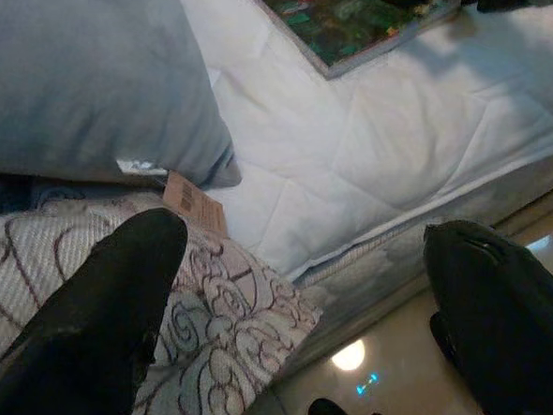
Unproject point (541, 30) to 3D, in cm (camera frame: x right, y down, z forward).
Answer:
(25.3, -17.0, 36.0)

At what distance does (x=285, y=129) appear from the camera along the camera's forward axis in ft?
1.077

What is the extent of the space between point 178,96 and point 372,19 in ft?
0.695

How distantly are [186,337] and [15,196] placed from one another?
0.494ft

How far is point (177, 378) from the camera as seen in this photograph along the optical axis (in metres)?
0.152

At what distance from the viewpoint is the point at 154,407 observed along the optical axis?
0.139m

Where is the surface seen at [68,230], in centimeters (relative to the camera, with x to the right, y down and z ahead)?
(-6.9, 0.8, 12.5)

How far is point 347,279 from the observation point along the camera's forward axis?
1.327 feet

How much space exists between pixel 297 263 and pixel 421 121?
17.0cm

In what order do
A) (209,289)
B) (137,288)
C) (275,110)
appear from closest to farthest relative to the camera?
(137,288)
(209,289)
(275,110)

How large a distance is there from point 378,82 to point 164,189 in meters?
0.215

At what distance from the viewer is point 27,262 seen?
10.7cm

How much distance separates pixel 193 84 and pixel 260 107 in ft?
0.291

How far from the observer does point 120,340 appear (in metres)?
0.068

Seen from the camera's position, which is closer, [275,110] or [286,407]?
[275,110]

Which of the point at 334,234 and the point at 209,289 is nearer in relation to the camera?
the point at 209,289

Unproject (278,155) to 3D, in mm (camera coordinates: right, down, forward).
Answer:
(2, -44, 322)

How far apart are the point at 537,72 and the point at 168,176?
1.146 feet

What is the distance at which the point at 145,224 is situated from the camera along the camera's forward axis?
0.089 m

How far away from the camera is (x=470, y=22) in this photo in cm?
35.9

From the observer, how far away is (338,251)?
0.353m

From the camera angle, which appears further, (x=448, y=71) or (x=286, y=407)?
(x=286, y=407)

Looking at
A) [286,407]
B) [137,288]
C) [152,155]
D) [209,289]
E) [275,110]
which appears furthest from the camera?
[286,407]
